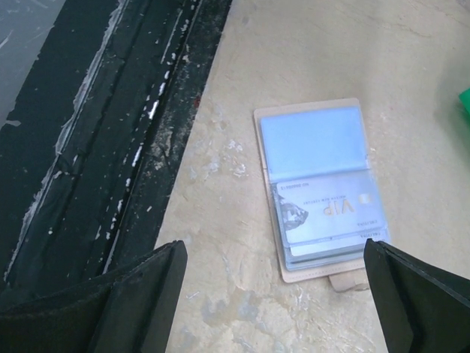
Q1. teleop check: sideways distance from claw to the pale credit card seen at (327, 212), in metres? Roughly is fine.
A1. 0.04m right or so.

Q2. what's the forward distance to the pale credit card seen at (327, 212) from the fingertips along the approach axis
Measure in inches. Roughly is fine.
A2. 4in more.

